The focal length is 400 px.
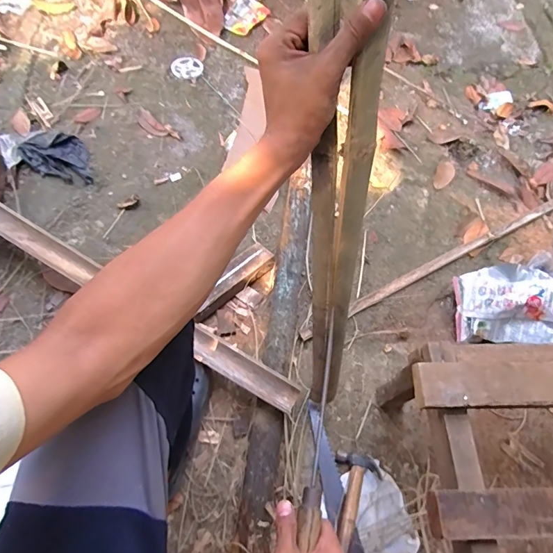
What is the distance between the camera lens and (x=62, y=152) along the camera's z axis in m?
1.094

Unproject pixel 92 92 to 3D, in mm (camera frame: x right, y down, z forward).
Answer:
(-568, -567, 1251)

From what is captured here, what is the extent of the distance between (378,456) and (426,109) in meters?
1.021

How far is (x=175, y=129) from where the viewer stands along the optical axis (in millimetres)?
1189

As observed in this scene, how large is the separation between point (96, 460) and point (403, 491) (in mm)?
661

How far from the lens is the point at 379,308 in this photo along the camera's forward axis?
3.147 feet

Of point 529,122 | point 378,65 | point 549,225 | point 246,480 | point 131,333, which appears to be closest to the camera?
point 131,333

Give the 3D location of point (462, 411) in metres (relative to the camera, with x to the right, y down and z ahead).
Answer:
(0.277, 0.201, 0.591)

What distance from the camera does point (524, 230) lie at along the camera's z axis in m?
1.078

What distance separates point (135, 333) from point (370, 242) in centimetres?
82.7

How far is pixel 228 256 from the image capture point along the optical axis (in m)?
0.349

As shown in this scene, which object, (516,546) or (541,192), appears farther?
(541,192)

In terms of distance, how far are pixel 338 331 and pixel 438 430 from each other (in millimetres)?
206

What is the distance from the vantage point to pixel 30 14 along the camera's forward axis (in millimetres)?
1375

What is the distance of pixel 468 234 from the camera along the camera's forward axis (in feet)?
3.463

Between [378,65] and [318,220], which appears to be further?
[318,220]

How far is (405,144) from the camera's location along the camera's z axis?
1168 mm

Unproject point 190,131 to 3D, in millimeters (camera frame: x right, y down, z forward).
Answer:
(-252, -424, 1185)

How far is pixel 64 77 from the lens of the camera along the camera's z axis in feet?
4.143

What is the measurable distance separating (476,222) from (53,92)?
1.288m

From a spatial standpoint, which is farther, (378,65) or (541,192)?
(541,192)

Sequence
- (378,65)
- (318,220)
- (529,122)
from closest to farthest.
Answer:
(378,65), (318,220), (529,122)

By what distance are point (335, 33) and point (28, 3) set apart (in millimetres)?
1599
